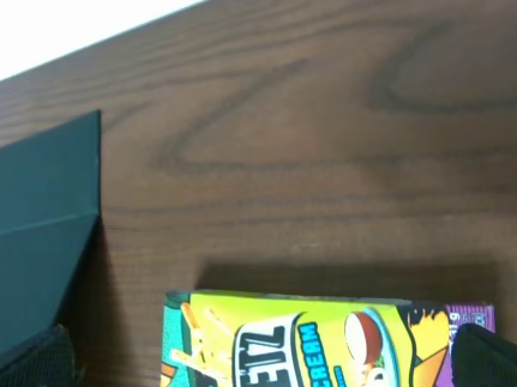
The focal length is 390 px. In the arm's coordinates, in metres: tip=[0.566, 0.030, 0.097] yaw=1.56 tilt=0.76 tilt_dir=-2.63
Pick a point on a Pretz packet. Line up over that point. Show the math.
Pretz packet: pixel (282, 363)
Spot straight below the gripper: (334, 332)
Offset right in the image ≈ -0.023 m
Offset up in the image ≈ -0.014 m
Image right, in the arm's axes = (cos(yaw), sin(yaw)) = (cos(1.56), sin(1.56)) = (0.011, 1.000)
Image up, in the arm's axes = (-sin(yaw), cos(yaw)) = (-1.000, 0.011)
Move = offset right × image right + offset up × image up = -0.023 × (0.011, 1.000) + (-0.014) × (-1.000, 0.011) = (0.014, -0.023) m
Target = tip + move = (0.566, 0.030) + (0.014, -0.023) = (0.580, 0.007) m
Distance to move = √(0.014² + (-0.023)²) = 0.027 m
Lined up to begin with (within 0.02 m)? 0.027 ≥ 0.02, so no
